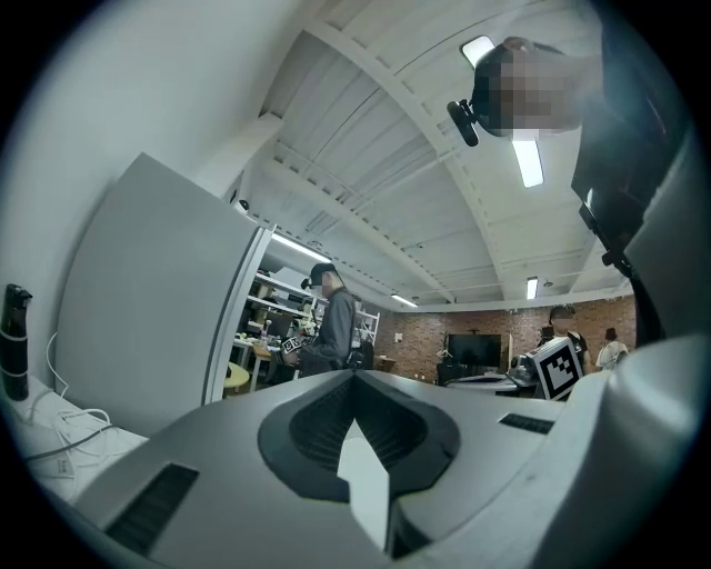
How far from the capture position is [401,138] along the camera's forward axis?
1.284 metres

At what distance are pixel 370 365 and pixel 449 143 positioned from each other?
142.90 inches

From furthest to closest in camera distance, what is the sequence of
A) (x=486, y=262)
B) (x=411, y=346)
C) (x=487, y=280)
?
(x=411, y=346) → (x=487, y=280) → (x=486, y=262)

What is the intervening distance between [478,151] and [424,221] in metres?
1.214

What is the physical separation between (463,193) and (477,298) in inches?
159.56

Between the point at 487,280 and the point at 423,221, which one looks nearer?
the point at 423,221

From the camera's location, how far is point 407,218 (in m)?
2.333

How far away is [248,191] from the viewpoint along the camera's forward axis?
5.440ft

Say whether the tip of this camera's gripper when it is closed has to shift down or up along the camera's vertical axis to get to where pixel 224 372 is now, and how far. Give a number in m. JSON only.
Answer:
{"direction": "down", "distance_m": 0.222}

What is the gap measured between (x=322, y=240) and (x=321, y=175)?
161.5cm

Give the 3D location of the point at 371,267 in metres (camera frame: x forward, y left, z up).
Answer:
(4.149, -0.411, 0.408)

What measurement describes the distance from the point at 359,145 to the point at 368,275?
3.444 meters

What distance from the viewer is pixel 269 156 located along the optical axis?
1579 mm

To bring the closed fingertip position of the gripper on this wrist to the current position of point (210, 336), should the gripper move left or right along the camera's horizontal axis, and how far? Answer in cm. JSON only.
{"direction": "left", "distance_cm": 44.2}

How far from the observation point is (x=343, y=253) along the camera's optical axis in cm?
380.0

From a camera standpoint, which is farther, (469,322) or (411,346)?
(411,346)

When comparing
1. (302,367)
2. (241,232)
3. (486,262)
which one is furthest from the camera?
(486,262)

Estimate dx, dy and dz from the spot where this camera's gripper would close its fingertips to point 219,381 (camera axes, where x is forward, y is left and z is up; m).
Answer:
(0.276, 0.423, -0.248)

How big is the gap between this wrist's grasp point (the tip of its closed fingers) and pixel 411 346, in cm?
580.3

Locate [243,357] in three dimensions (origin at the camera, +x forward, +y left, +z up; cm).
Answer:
(208.0, 163.1, -108.4)

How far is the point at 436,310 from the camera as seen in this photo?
16.361 ft

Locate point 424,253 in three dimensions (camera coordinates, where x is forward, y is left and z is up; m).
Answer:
(3.093, -1.357, 0.578)

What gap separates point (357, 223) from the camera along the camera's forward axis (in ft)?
8.160

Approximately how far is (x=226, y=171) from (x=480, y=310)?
5.695 metres

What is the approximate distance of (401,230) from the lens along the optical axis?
2626mm

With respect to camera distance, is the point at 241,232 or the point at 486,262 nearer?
the point at 241,232

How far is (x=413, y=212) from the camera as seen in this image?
2196mm
